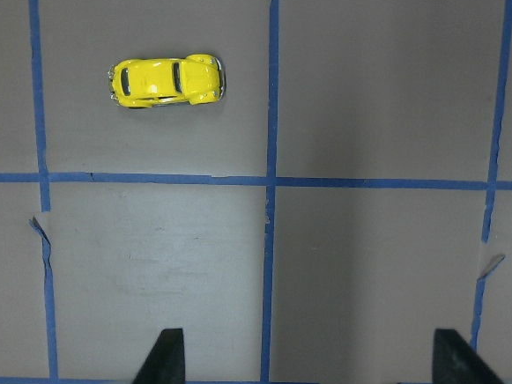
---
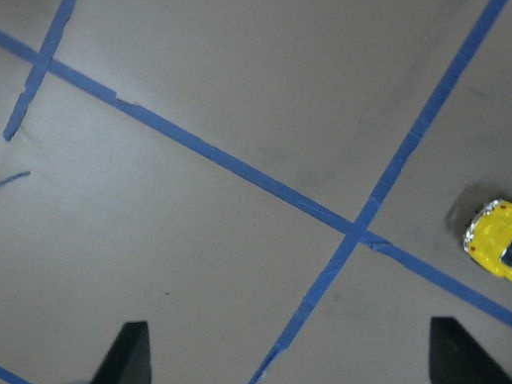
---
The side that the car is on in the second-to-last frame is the left.
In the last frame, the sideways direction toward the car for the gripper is right.
